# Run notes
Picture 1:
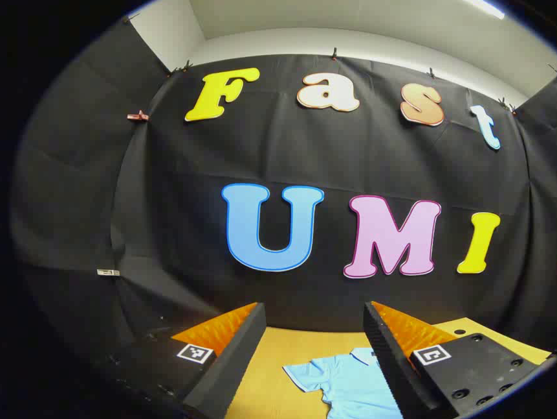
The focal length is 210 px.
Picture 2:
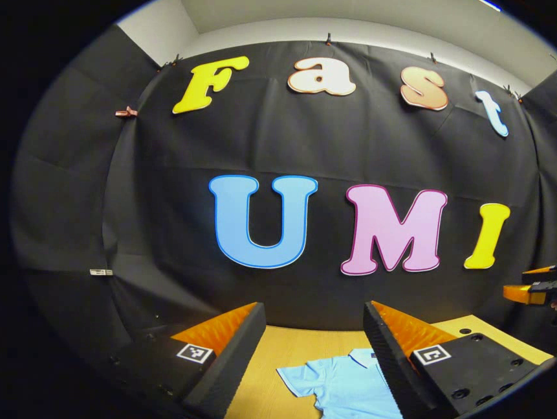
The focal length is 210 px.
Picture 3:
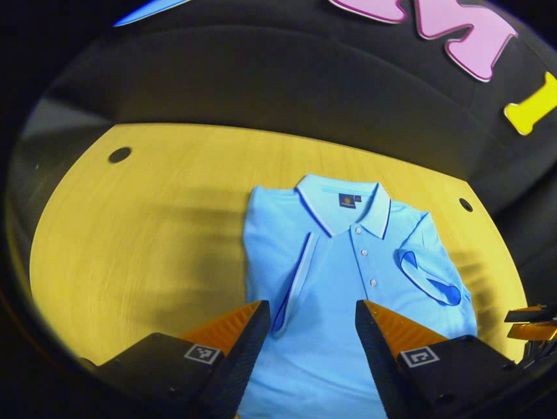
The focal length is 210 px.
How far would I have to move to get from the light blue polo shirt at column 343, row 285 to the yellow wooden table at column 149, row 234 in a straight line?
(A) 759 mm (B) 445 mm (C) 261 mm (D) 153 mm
C
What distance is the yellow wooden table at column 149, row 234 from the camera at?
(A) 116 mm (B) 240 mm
B
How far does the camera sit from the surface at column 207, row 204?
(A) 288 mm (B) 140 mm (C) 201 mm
A
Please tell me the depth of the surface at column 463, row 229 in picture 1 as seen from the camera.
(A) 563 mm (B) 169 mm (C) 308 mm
A
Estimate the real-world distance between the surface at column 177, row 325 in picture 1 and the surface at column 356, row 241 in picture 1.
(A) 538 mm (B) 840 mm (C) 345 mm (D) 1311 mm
B
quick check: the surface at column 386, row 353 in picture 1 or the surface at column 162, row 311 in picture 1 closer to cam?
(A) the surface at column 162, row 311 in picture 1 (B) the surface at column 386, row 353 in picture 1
B
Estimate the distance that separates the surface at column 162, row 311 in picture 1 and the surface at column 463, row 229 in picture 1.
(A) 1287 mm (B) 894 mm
A
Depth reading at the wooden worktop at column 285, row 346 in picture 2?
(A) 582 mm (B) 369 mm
A
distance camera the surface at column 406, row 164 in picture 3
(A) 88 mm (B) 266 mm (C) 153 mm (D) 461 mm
D
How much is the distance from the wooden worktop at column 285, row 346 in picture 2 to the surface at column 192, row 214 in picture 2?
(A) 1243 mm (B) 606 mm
B
